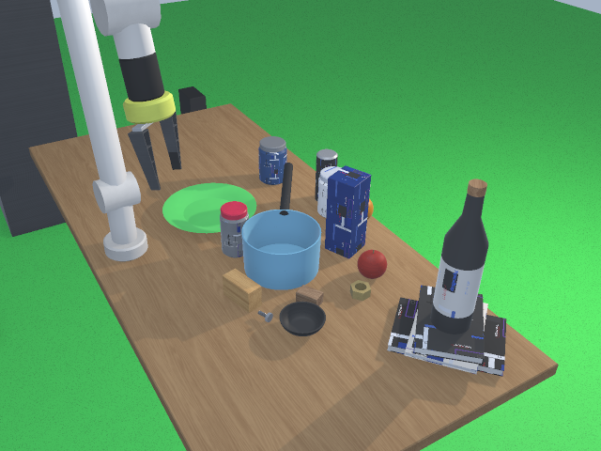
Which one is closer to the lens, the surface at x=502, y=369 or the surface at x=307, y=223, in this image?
surface at x=502, y=369
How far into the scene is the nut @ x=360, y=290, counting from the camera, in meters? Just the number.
1.30
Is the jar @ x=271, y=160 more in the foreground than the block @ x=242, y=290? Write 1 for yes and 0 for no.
0
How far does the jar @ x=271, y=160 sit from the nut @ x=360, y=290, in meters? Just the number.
0.50
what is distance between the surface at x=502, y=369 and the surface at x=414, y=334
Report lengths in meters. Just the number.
0.17
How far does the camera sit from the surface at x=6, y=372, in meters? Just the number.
2.00
